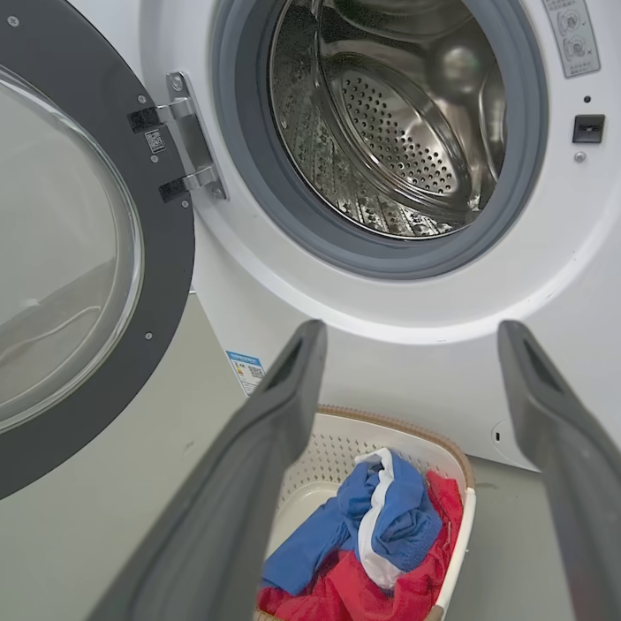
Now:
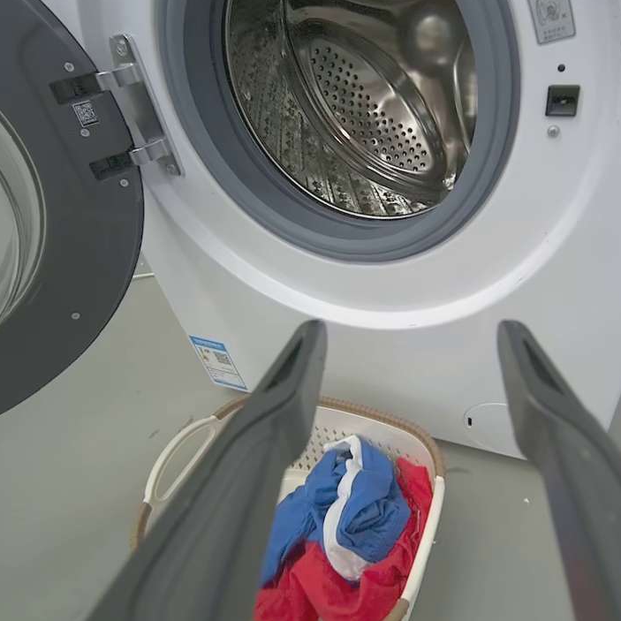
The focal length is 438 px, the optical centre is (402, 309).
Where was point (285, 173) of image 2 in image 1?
[320, 196]
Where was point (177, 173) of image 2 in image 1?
[223, 197]
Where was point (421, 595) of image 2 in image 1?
[454, 603]
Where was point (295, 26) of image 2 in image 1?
[328, 59]
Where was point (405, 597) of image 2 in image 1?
[440, 604]
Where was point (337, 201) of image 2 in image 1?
[366, 222]
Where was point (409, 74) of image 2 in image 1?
[436, 102]
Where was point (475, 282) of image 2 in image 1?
[504, 299]
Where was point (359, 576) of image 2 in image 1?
[393, 584]
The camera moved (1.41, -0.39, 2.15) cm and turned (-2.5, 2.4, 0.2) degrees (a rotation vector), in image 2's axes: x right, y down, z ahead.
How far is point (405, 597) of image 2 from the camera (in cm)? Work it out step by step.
In image 1: (440, 604)
Lens distortion: small
Without the rotation = (440, 604) rotated by (2.5, -2.4, -0.2) degrees = (422, 576)
Shift in y = 576 - 597 = -21 px
Pixels from centre = 576 - 309 = 267 px
Depth = (focal length · move down - pixels from centre · move ahead) / shift = (438 · (-0.39) - 267 · 2.15) / (-21) = (-170.82 - 574.05) / (-21) = -744.87 / (-21) = 35.5 cm
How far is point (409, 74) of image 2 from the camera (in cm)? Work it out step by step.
In image 1: (436, 102)
Lens distortion: small
Without the rotation = (436, 102) rotated by (2.5, -2.4, -0.2) degrees = (417, 79)
Shift in x = 417 - 409 = 8 px, too small to triangulate
Depth by eye ≈ 69.6 cm
